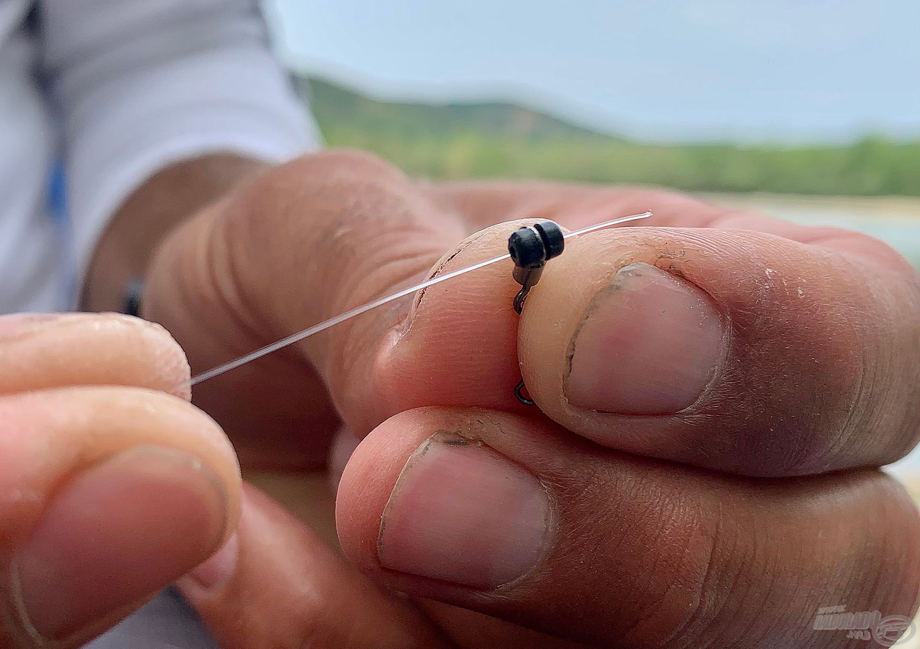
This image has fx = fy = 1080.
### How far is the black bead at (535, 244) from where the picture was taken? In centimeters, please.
7.8 cm

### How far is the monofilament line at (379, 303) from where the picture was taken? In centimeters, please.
9.2 cm

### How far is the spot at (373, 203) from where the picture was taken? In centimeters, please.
10.6 cm

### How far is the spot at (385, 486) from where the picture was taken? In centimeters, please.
8.4 cm

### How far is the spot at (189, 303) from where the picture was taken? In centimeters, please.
13.5 cm

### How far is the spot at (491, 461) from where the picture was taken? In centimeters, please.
8.4 cm

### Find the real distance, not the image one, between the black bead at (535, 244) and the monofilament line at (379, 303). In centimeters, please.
1.9 cm

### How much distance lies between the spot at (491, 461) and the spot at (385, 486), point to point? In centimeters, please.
0.8 cm

